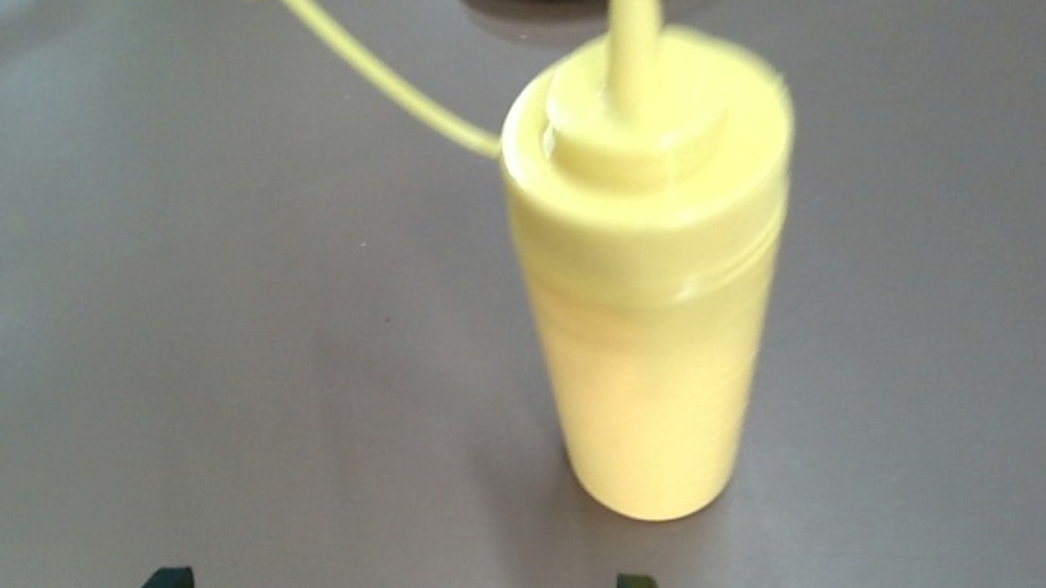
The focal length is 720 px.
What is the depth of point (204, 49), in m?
0.530
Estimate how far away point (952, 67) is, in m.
0.353
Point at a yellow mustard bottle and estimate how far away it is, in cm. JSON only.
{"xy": [645, 156], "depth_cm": 13.4}
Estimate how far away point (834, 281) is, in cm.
30.3
